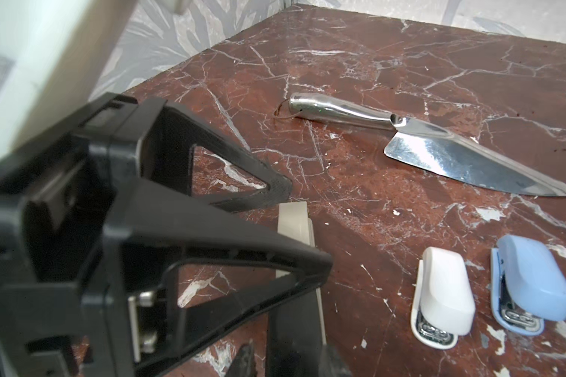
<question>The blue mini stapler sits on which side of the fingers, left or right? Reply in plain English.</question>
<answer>Right.</answer>
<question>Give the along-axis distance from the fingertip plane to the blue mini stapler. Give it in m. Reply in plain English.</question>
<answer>0.051 m from the fingertips.</answer>
